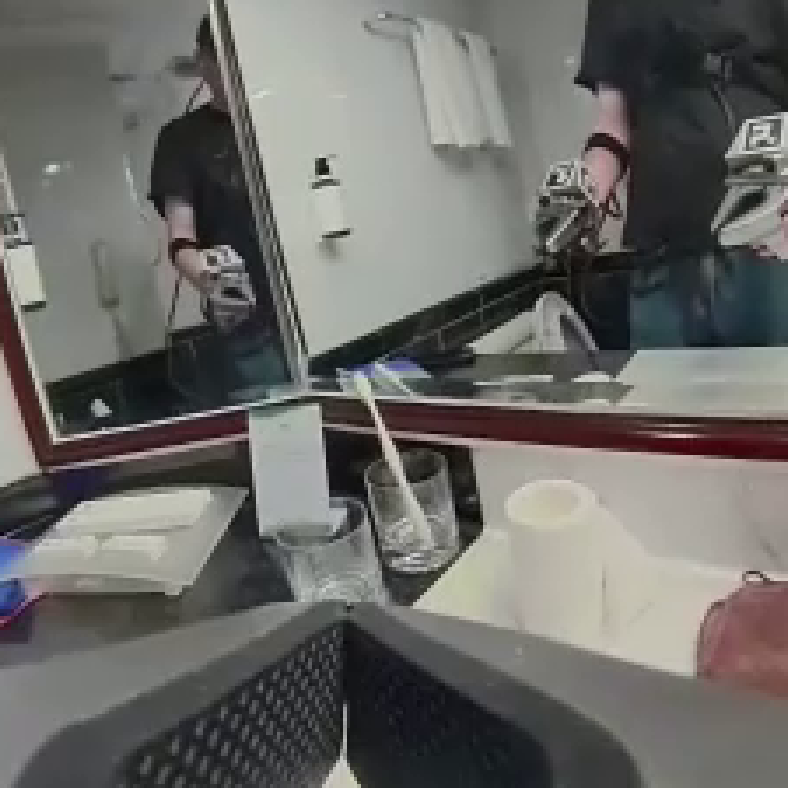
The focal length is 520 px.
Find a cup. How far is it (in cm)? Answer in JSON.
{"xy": [327, 562], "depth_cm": 38.4}
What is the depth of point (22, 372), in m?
0.65
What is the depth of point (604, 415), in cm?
39.6
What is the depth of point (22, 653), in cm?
41.6
